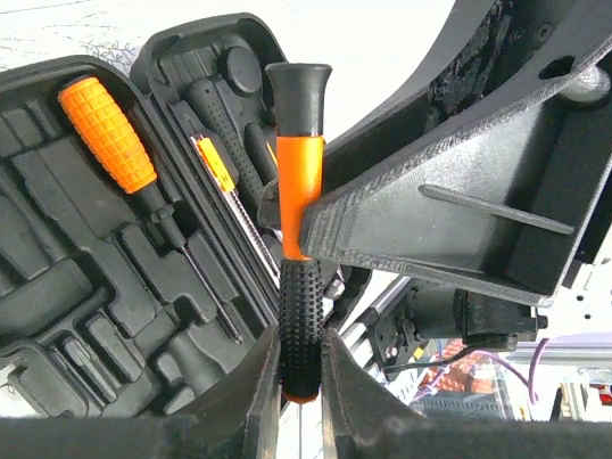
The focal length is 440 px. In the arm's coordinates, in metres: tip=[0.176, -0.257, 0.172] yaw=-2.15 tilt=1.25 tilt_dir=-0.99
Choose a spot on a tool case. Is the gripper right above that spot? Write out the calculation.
Tool case: pixel (66, 291)
Going straight down, the gripper lands at: (107, 344)
Offset right in the picture ≈ -0.019 m
Offset up in the picture ≈ 0.027 m
Picture right, in the arm's axes = (cos(yaw), sin(yaw)) = (cos(-2.15), sin(-2.15)) = (-0.547, -0.837)
Picture up, in the arm's axes = (-sin(yaw), cos(yaw)) = (0.837, -0.547)
Move = offset right × picture right + offset up × picture up = -0.019 × (-0.547, -0.837) + 0.027 × (0.837, -0.547) = (0.033, 0.001) m
New position = tip + move = (0.176, -0.257) + (0.033, 0.001) = (0.209, -0.256) m
Length of the move = √(0.033² + 0.001²) = 0.033 m
Lined up (within 0.02 m)? 0.033 ≥ 0.02, so no
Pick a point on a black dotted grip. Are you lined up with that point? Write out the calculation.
Black dotted grip: pixel (302, 308)
Going straight down, the gripper lands at: (107, 344)
Offset right in the picture ≈ -0.022 m (measured in the arm's xy plane; from this camera angle, the point appears right of the landing spot)
Offset up in the picture ≈ 0.005 m
Picture right, in the arm's axes = (cos(yaw), sin(yaw)) = (cos(-2.15), sin(-2.15)) = (-0.547, -0.837)
Picture up, in the arm's axes = (-sin(yaw), cos(yaw)) = (0.837, -0.547)
Move = offset right × picture right + offset up × picture up = -0.022 × (-0.547, -0.837) + 0.005 × (0.837, -0.547) = (0.016, 0.016) m
New position = tip + move = (0.176, -0.257) + (0.016, 0.016) = (0.192, -0.241) m
Length of the move = √(0.016² + 0.016²) = 0.023 m
Lined up (within 0.02 m)? 0.023 ≥ 0.02, so no
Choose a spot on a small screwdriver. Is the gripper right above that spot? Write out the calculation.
Small screwdriver: pixel (92, 108)
Going straight down, the gripper lands at: (107, 344)
Offset right in the picture ≈ -0.023 m
Offset up in the picture ≈ 0.123 m
Picture right, in the arm's axes = (cos(yaw), sin(yaw)) = (cos(-2.15), sin(-2.15)) = (-0.547, -0.837)
Picture up, in the arm's axes = (-sin(yaw), cos(yaw)) = (0.837, -0.547)
Move = offset right × picture right + offset up × picture up = -0.023 × (-0.547, -0.837) + 0.123 × (0.837, -0.547) = (0.116, -0.048) m
New position = tip + move = (0.176, -0.257) + (0.116, -0.048) = (0.292, -0.305) m
Length of the move = √(0.116² + (-0.048)²) = 0.126 m
Lined up (within 0.02 m)? 0.126 ≥ 0.02, so no
